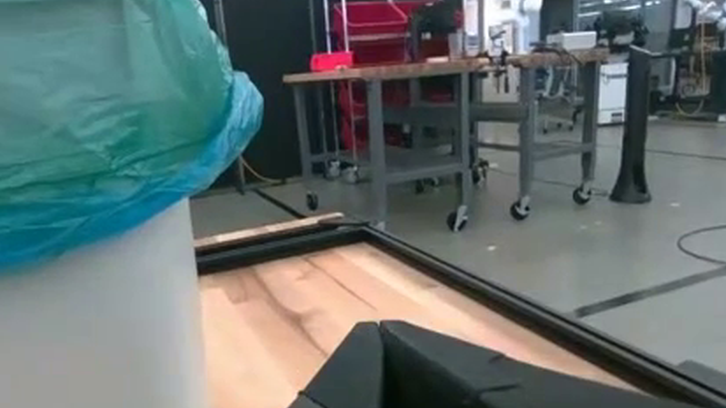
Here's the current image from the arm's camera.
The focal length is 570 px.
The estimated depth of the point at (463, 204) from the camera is 364 centimeters.
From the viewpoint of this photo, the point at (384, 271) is 72 centimeters away.
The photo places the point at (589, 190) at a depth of 390 centimeters.
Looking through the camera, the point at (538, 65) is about 348 centimeters away.
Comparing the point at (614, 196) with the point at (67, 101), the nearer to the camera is the point at (67, 101).
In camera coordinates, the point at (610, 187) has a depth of 408 centimeters.
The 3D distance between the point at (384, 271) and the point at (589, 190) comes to 351 centimeters.
